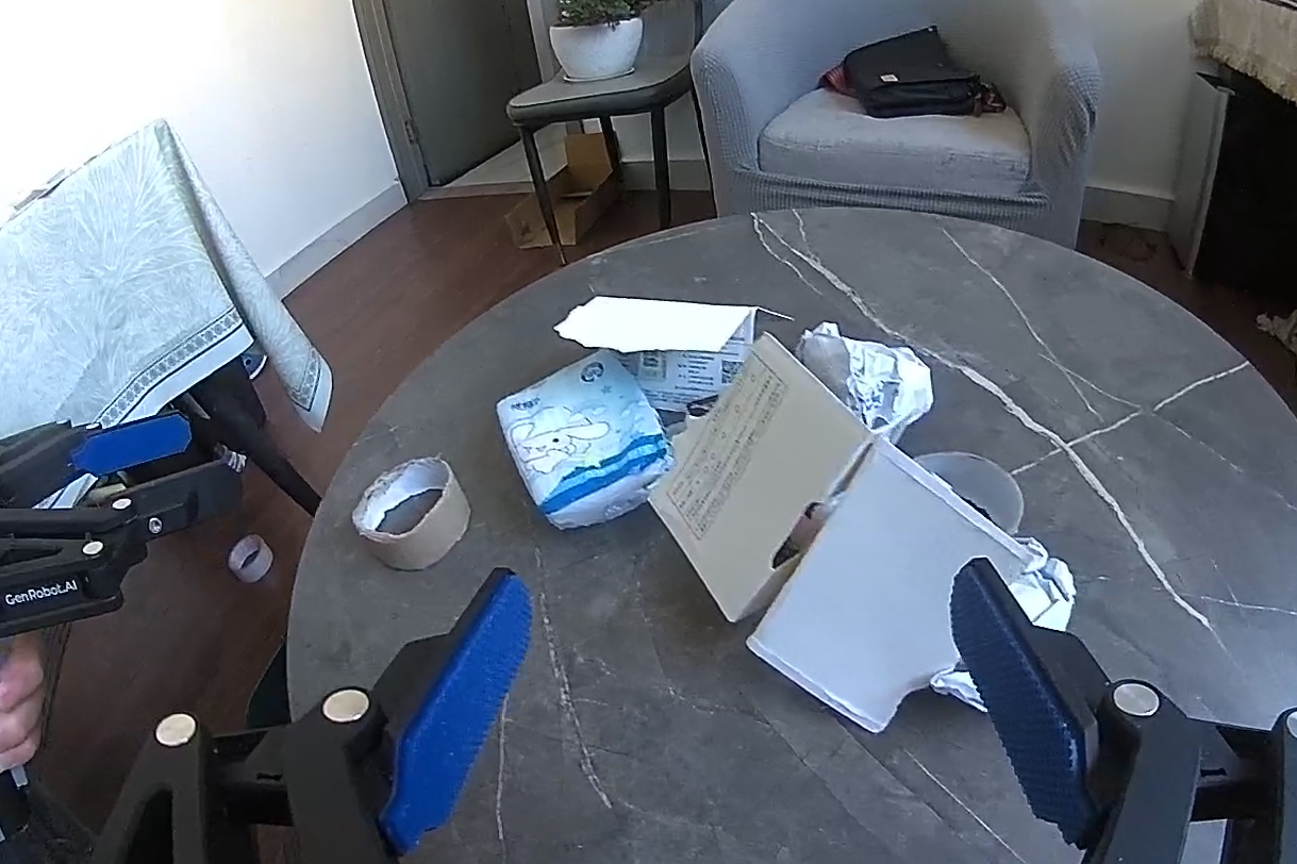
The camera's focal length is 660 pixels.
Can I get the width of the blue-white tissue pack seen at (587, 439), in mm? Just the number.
58
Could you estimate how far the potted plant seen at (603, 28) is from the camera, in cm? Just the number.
126.9
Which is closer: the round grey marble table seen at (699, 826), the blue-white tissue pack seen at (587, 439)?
round grey marble table
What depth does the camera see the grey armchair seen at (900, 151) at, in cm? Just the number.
102.2
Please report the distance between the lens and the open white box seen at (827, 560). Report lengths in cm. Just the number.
16.9
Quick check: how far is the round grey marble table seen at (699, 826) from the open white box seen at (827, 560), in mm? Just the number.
87
